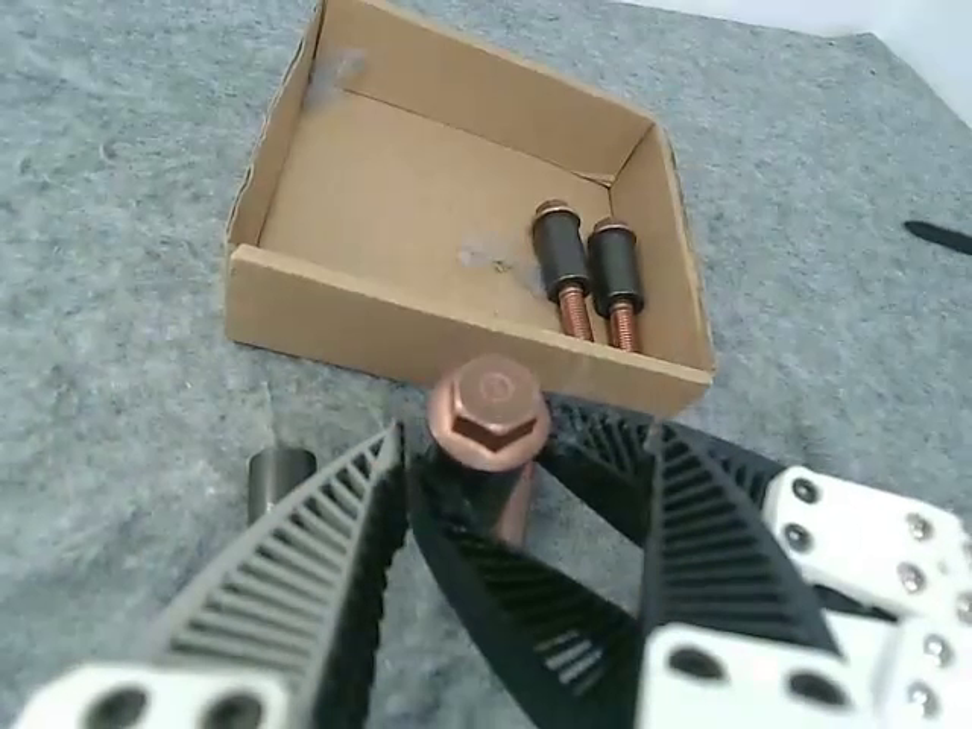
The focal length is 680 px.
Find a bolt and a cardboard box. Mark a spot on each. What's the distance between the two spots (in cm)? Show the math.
Bolt: pixel (558, 246), depth ≈ 28.9 cm
Cardboard box: pixel (447, 135), depth ≈ 33.2 cm
Offset in the image plane ≈ 7.8 cm
Depth offset = 33.2 − 28.9 = 4.3 cm
Distance = √(offset in the image plane² + depth offset²) = √(7.8² + 4.3²) = 8.9 cm
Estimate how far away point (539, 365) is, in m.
0.226
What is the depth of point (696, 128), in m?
0.448
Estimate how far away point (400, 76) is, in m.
0.320
